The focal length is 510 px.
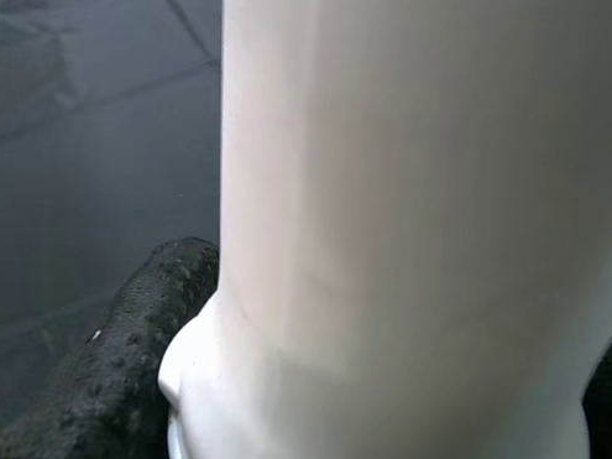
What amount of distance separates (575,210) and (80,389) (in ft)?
0.184

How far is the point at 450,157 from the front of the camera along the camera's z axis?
4.5 centimetres

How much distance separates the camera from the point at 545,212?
0.046 meters

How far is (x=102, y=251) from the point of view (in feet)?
0.857

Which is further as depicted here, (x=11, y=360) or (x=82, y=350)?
(x=11, y=360)

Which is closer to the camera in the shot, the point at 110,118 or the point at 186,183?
the point at 186,183

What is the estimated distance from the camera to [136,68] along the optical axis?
43.3cm

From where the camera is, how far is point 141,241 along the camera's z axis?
261mm

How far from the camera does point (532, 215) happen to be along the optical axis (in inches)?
1.84

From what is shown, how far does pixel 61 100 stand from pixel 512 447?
43.6 cm

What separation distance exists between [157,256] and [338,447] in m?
0.043

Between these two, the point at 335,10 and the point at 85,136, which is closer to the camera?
the point at 335,10

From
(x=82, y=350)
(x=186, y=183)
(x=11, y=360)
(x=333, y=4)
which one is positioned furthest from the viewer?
(x=186, y=183)

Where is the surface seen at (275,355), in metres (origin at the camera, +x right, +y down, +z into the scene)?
(-0.004, 0.015, 0.061)

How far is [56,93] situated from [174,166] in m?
0.191

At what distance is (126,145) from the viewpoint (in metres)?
0.341

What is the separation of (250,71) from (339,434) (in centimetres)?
4.4

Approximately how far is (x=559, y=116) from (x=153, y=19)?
1.812 feet

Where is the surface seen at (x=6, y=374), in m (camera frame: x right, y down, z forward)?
(-0.126, 0.061, 0.213)

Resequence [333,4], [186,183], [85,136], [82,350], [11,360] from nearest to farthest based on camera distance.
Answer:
[333,4] → [82,350] → [11,360] → [186,183] → [85,136]

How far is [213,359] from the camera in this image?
0.201 feet

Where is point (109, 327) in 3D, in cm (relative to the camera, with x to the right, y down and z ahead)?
(-2.6, 1.3, 6.6)

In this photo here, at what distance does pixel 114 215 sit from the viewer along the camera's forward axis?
0.282 m
